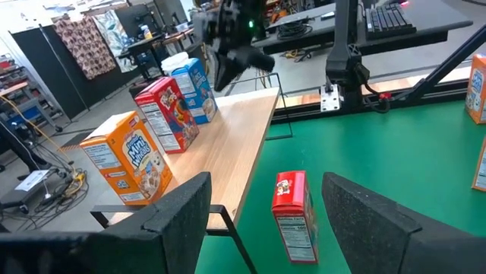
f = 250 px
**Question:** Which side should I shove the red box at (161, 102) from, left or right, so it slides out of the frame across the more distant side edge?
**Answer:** Left

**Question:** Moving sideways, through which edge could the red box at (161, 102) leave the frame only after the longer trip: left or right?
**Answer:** Right

